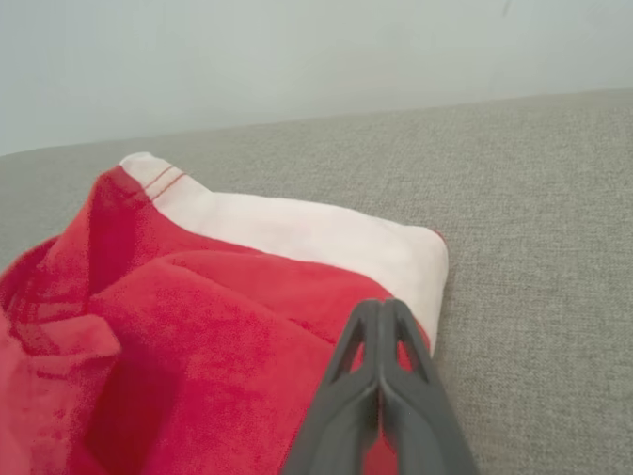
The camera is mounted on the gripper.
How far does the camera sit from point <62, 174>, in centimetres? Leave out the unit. 38.5
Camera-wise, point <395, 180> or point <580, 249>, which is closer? point <580, 249>
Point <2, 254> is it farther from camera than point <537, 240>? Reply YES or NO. YES
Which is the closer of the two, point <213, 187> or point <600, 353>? point <600, 353>
